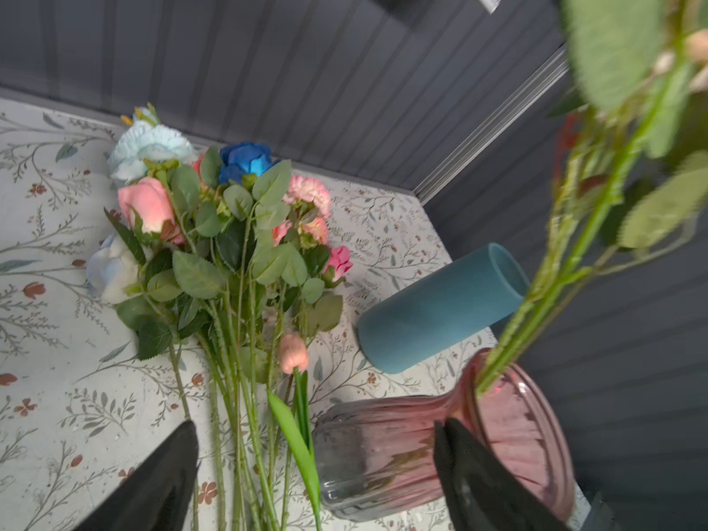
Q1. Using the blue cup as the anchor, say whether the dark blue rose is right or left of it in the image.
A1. Left.

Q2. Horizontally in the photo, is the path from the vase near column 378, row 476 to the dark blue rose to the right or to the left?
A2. Left.

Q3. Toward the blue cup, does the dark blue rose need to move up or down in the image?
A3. Down.

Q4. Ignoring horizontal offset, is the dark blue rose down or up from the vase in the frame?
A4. Up.

